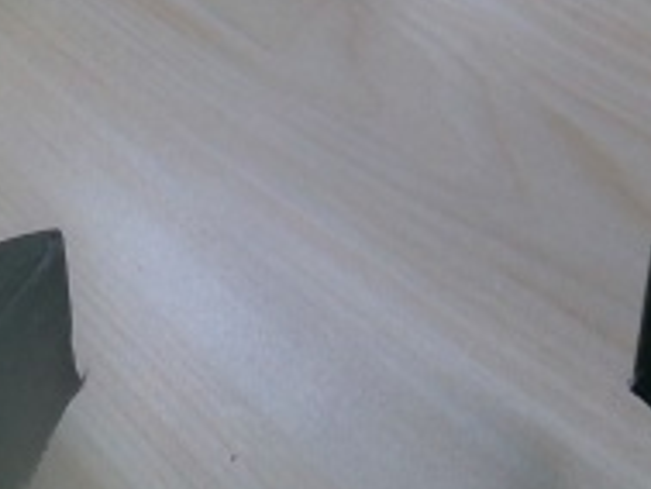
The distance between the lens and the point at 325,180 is 0.166 metres.
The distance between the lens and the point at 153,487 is 0.134 metres.
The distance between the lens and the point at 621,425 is 0.138 metres.
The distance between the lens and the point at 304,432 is 0.139 metres.
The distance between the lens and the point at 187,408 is 0.141 metres.
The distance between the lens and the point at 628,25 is 0.187 metres.
